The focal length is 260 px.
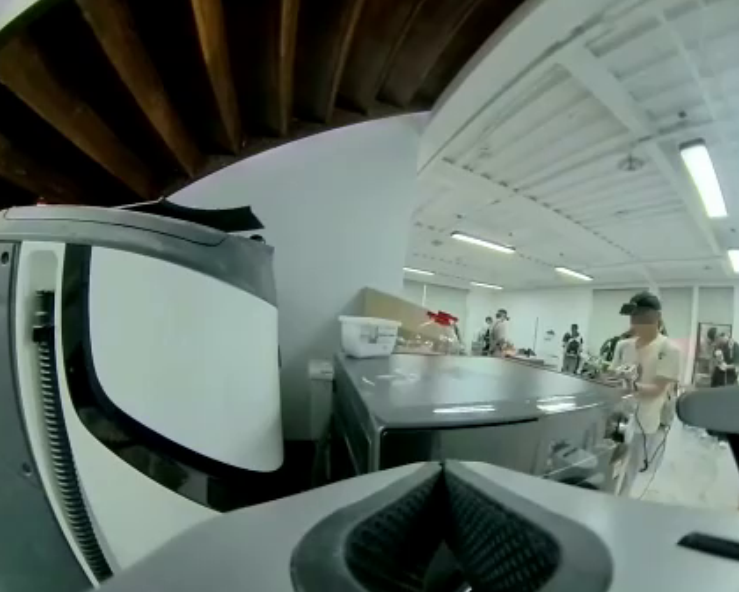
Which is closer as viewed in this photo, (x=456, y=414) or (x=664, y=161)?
(x=456, y=414)

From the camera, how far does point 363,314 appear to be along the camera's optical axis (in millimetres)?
1622

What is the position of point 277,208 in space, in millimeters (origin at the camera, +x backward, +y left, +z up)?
(-1541, 533, 495)

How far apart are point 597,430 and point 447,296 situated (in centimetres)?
490.4

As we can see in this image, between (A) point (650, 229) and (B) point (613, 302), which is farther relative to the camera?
(B) point (613, 302)

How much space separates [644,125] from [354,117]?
73.91 inches

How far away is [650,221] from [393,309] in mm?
3446

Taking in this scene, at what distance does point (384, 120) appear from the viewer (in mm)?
1740

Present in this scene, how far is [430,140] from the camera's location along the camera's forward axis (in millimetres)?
1922

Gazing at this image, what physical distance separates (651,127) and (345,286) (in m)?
2.34

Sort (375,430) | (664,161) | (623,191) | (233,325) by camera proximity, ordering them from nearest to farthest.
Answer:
1. (375,430)
2. (233,325)
3. (664,161)
4. (623,191)

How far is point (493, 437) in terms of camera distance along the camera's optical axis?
0.25 metres

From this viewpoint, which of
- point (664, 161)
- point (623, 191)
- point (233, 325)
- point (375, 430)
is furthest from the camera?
point (623, 191)

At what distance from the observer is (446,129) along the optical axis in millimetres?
1758

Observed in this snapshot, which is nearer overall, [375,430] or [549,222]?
[375,430]

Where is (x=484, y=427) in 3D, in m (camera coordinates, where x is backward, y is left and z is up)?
(-0.251, -0.123, -0.145)

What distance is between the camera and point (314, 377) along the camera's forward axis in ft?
3.90

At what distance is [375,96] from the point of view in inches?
57.89

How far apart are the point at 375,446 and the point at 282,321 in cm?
143.4

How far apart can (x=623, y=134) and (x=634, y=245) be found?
261.0 cm

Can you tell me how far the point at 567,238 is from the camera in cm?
334.5

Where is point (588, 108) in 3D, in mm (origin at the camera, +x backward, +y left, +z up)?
(-1292, -1402, 1413)

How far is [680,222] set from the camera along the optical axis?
1825 mm
